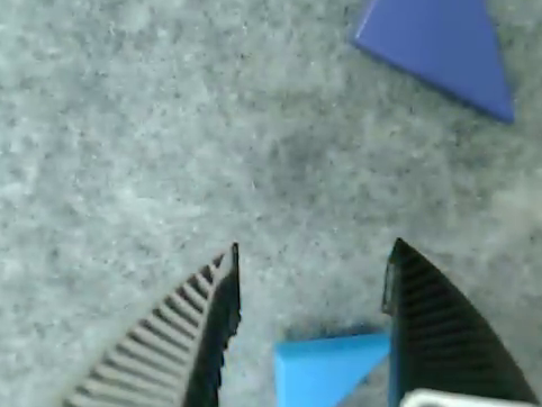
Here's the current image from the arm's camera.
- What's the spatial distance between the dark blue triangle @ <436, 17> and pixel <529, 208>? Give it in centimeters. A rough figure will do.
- 6 centimeters
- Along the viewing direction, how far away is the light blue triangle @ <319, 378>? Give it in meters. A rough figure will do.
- 0.15 meters
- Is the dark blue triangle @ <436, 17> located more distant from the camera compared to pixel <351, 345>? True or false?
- false
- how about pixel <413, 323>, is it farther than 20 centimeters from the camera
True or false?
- false
